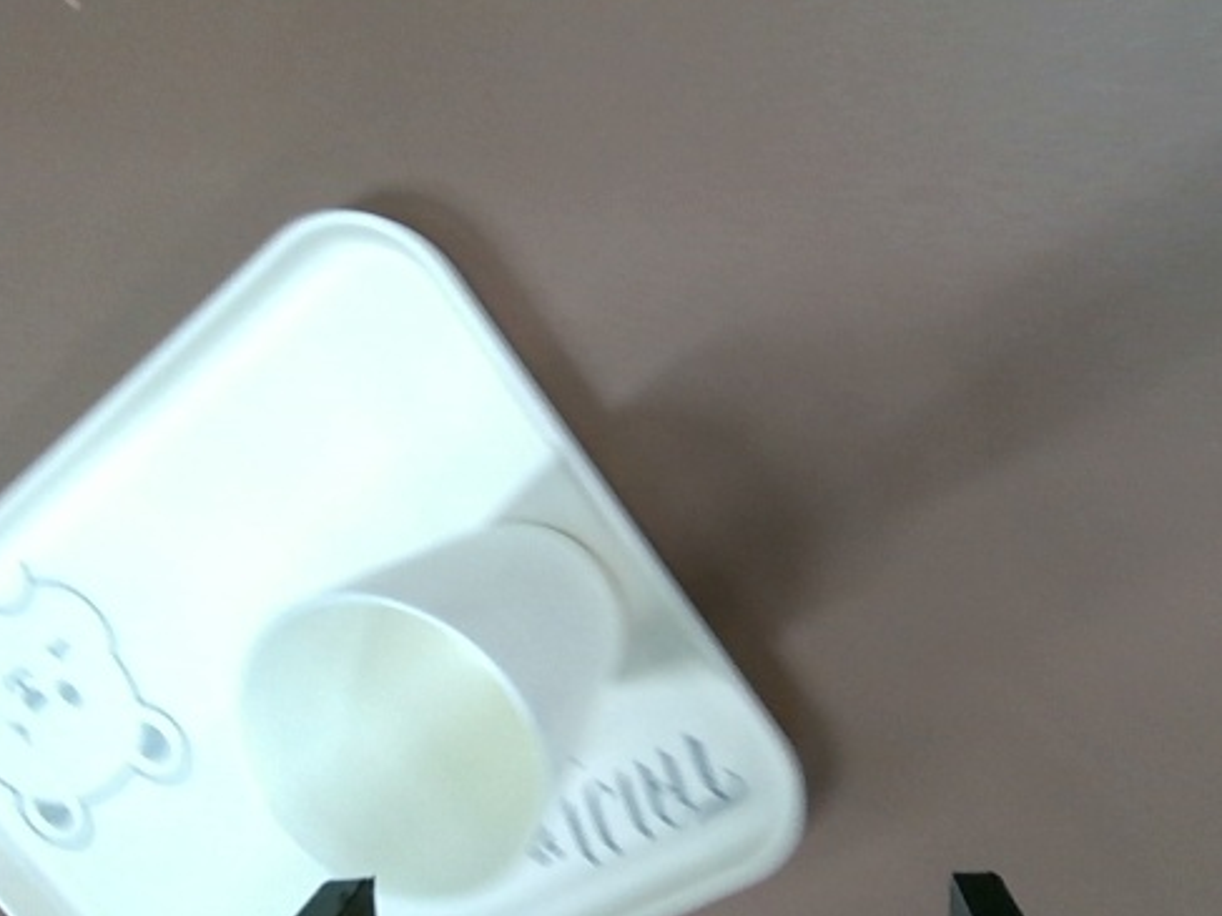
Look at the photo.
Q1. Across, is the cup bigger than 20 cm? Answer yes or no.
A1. No.

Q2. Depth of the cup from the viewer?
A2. 21.4 cm.

